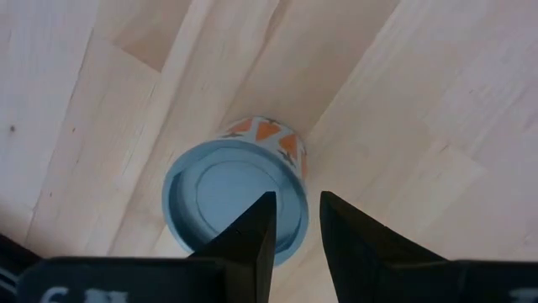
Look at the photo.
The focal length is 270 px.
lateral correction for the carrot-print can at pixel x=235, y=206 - 0.03 m to the left
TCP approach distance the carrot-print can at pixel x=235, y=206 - 0.01 m
